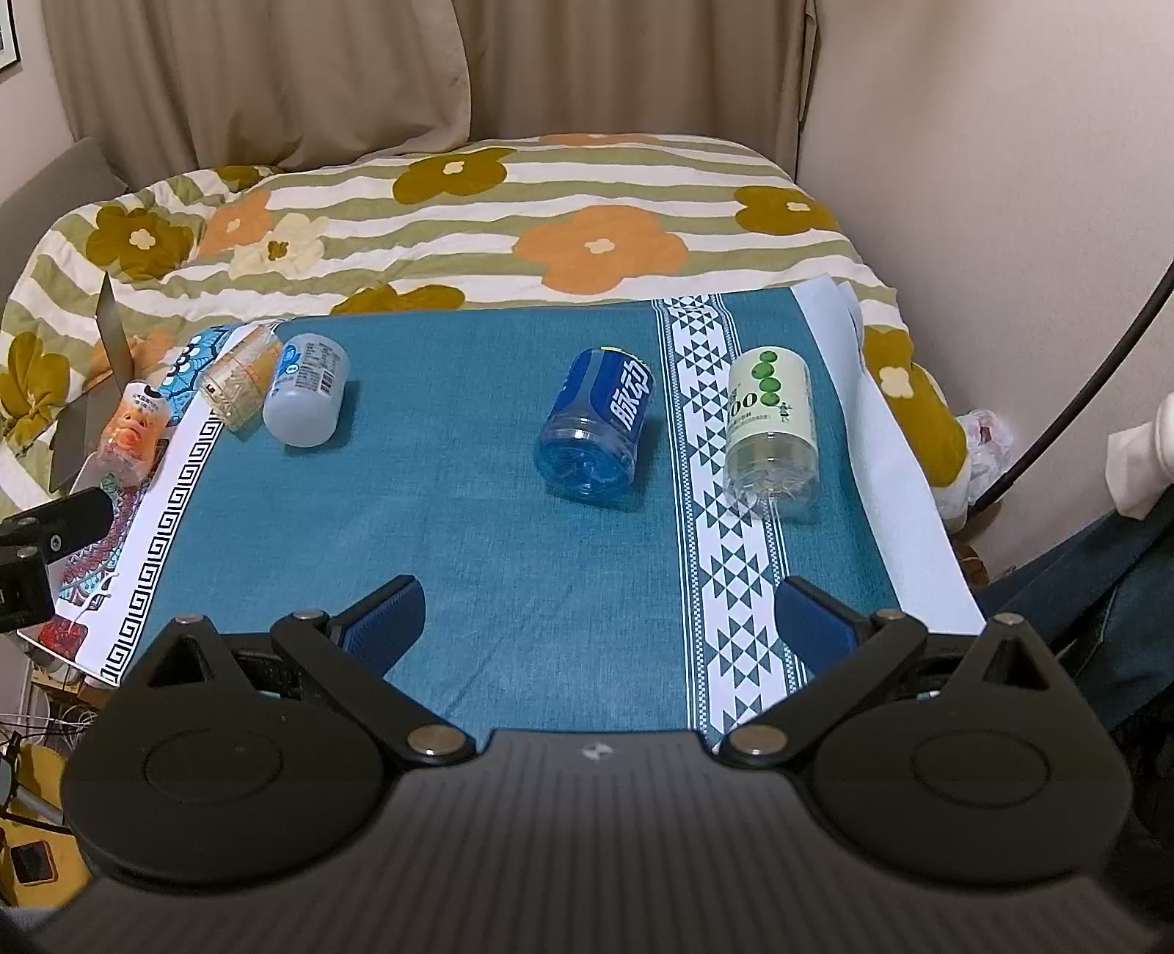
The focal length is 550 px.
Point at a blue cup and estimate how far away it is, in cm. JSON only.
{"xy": [599, 426], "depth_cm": 32.7}
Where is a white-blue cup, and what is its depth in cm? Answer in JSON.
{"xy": [307, 401], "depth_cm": 36.2}
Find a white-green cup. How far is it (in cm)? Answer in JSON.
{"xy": [771, 434], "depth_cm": 32.1}
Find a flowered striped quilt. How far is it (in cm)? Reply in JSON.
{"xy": [478, 213], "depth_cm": 97.6}
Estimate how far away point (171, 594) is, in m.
0.312
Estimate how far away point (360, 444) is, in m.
0.400
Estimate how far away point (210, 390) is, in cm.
36.7
